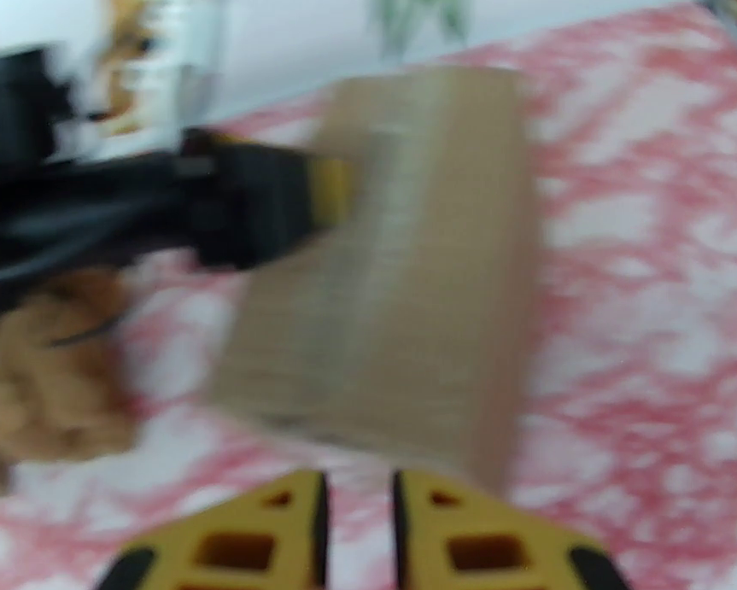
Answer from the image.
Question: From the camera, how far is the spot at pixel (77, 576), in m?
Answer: 0.394 metres

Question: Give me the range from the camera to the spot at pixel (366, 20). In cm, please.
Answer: 58.1 centimetres

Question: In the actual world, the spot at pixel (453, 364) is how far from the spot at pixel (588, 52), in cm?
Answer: 46.7 centimetres

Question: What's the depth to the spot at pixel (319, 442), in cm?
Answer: 23.4 centimetres

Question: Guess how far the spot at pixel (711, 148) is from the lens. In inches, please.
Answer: 17.4 inches

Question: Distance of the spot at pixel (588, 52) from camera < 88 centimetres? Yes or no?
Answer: yes

